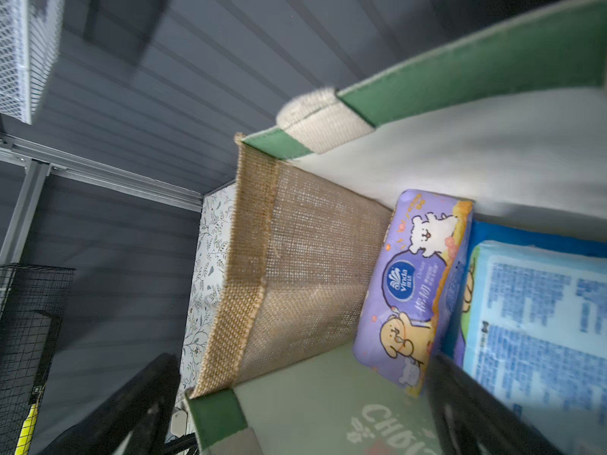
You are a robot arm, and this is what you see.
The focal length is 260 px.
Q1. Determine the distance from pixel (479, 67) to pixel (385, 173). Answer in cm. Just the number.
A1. 10.1

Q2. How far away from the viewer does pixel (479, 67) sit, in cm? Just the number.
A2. 7.3

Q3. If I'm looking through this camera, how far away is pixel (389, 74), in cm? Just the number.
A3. 8.5

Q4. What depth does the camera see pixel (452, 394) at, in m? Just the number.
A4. 0.080

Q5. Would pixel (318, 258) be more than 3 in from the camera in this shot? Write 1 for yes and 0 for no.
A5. 1

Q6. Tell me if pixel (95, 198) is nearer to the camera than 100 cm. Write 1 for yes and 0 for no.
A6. 1

